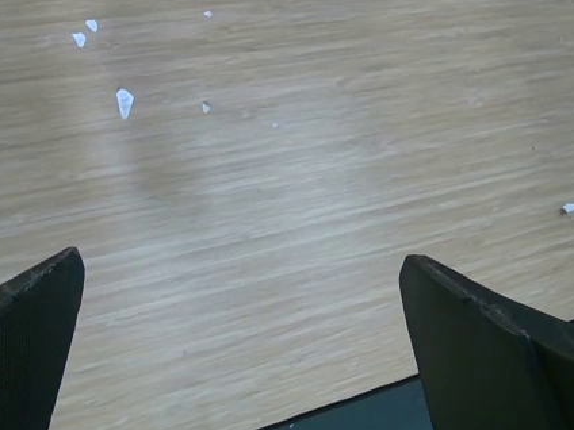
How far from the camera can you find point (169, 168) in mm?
308

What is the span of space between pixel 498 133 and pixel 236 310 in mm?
228

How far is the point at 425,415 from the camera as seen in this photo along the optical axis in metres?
0.402

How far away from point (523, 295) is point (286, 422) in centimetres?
20.8

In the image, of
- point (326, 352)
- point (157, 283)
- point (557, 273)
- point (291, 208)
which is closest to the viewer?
point (157, 283)

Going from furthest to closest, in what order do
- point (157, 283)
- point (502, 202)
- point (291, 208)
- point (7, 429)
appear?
point (502, 202), point (291, 208), point (157, 283), point (7, 429)

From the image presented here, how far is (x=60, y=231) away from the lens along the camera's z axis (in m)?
0.291

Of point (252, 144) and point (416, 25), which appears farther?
point (416, 25)

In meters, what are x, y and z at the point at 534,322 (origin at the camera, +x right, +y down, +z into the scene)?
(0.043, 0.019, 0.096)

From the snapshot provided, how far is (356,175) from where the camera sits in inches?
13.92

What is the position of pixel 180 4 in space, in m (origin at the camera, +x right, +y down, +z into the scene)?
(-0.061, -0.120, 0.297)

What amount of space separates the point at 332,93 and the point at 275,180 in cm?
6.7

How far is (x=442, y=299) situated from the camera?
12.2 cm

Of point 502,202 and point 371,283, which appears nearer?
point 371,283

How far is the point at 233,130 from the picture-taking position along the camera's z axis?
1.046 feet

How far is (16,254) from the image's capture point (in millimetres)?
284

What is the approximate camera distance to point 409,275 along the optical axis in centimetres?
14.6

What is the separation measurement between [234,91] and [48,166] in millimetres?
115

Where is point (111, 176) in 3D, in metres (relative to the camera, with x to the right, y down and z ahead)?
(-0.100, -0.022, 0.297)

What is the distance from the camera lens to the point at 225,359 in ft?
1.110

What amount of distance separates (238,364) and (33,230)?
151 mm

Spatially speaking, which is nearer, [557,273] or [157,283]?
[157,283]
